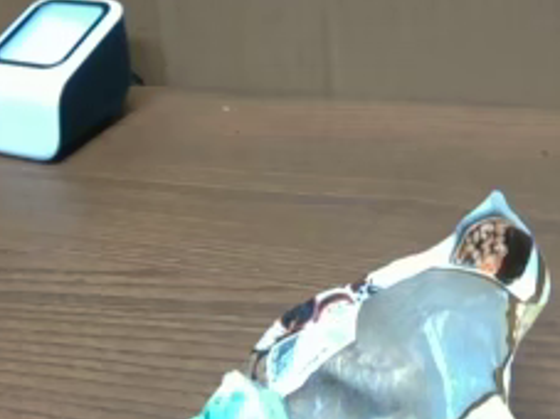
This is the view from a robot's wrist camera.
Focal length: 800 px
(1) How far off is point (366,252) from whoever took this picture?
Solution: Around 455 millimetres.
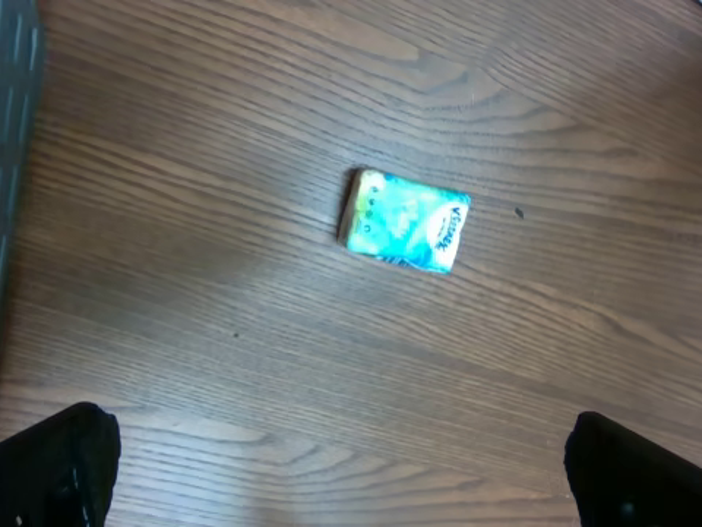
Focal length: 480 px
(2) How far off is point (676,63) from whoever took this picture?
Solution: Around 353 millimetres.
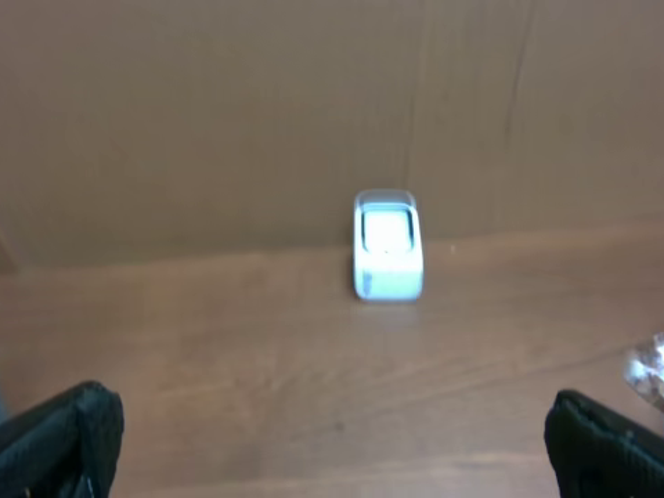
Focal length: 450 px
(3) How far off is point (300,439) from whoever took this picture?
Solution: Around 447 millimetres.
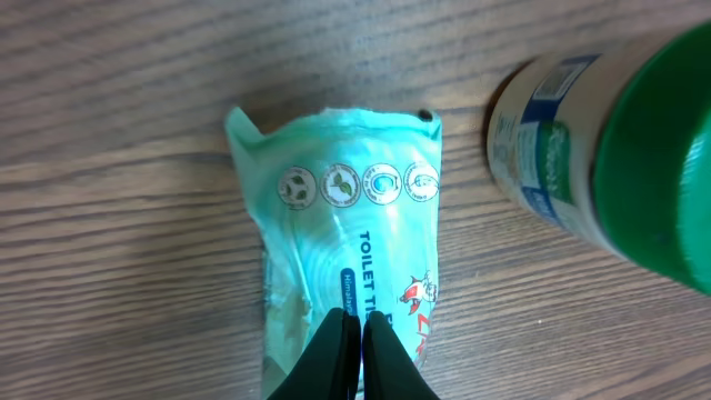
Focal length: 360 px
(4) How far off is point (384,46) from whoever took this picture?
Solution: Around 135 millimetres.
